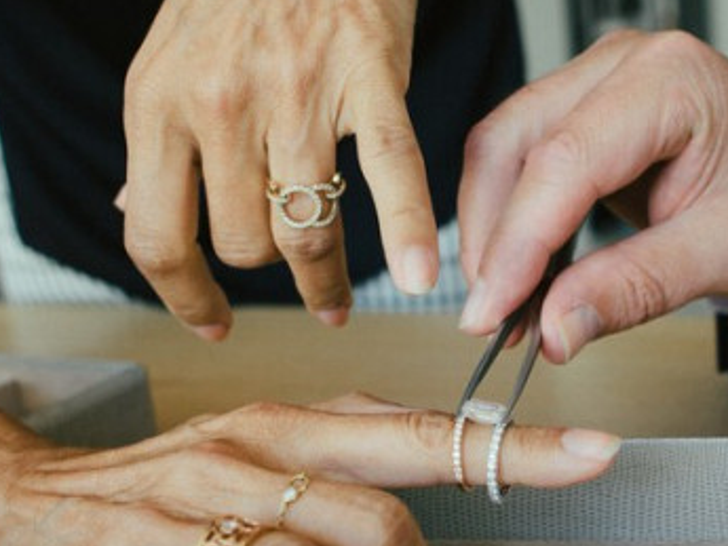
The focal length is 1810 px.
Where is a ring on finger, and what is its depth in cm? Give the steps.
Position in the image: (492, 445)
Edges: (480, 401), (496, 504)
Span in the image = sqrt((496 - 480)^2 + (504 - 401)^2) = 104 px
Real span: about 2.6 cm
Depth = focal length * real span / span in the image = 1810 * 2.6 / 104 = 45.2 cm
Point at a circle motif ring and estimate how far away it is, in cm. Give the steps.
Position in the image: (313, 195)
Edges: (273, 203), (340, 197)
Span in the image = sqrt((340 - 273)^2 + (203 - 197)^2) = 67 px
Real span: about 1.8 cm
Depth = focal length * real span / span in the image = 1810 * 1.8 / 67 = 48.6 cm
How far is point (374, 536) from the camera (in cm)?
41.8
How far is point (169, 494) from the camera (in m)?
0.452
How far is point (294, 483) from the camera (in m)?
0.435
